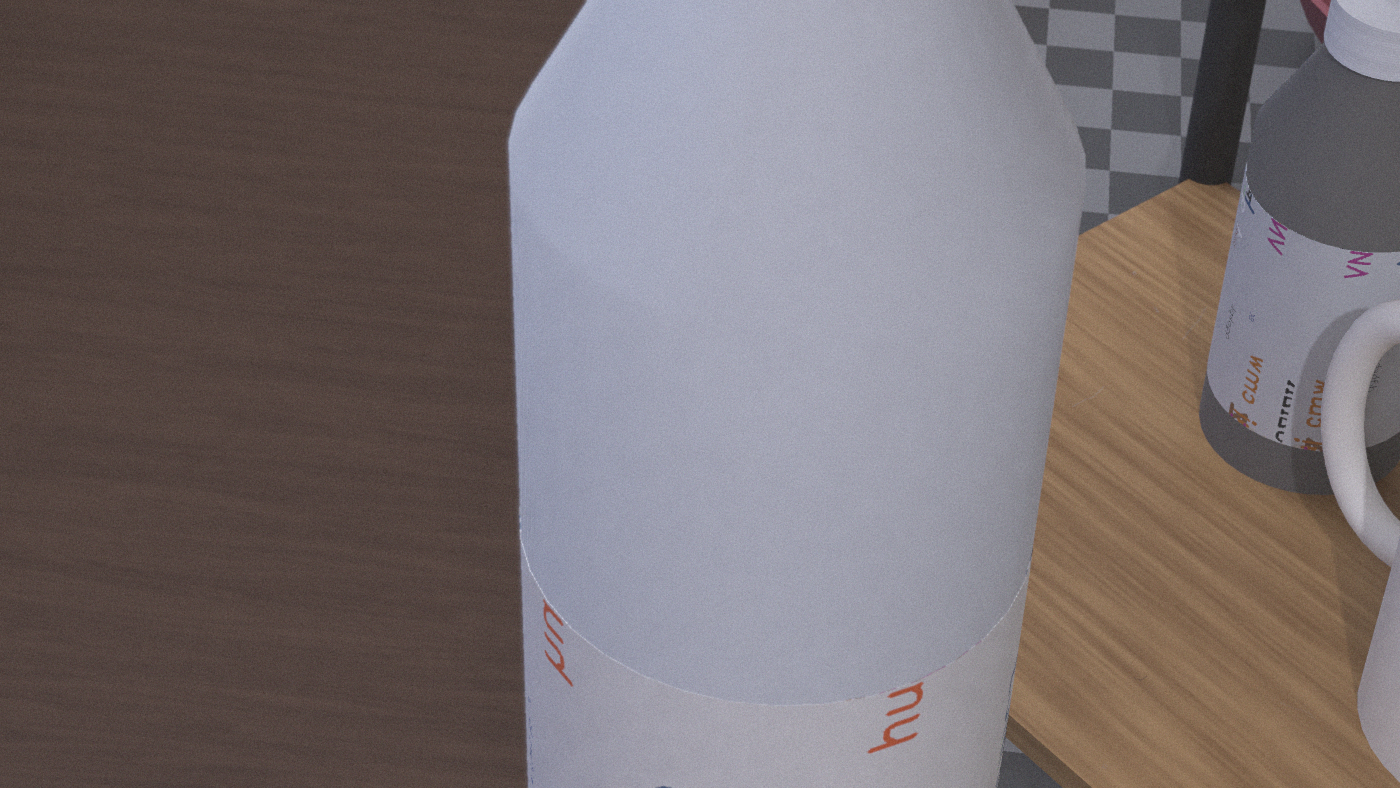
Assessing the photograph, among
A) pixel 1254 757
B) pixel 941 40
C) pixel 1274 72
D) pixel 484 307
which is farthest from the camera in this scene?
pixel 484 307

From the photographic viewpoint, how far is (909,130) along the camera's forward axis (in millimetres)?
373

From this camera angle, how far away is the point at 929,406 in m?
0.392

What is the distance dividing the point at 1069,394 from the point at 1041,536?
0.180ft

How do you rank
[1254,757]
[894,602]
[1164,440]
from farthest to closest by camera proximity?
[1164,440]
[1254,757]
[894,602]

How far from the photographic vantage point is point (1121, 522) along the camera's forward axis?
673 millimetres

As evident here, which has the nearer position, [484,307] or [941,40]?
[941,40]

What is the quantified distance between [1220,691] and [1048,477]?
3.14 inches

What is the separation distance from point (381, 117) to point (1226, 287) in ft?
5.450

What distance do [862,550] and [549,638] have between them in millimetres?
68

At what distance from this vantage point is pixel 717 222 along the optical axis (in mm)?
375

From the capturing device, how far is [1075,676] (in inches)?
24.95

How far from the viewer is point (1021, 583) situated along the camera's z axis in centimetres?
44.9

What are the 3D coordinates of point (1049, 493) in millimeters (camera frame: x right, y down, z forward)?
(88, 25, 680)

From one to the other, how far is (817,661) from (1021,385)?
0.182ft

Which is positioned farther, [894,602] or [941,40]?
[894,602]

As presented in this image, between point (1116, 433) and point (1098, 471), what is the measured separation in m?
0.016

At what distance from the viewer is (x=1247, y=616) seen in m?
0.650

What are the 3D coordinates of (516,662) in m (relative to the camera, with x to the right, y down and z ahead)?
(-0.123, 0.181, 1.809)

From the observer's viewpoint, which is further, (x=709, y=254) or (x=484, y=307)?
(x=484, y=307)

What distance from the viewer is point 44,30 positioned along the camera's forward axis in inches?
92.75

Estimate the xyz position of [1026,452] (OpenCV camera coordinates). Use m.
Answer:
(0.051, 0.009, 0.420)

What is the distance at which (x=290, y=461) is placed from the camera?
195.1 cm
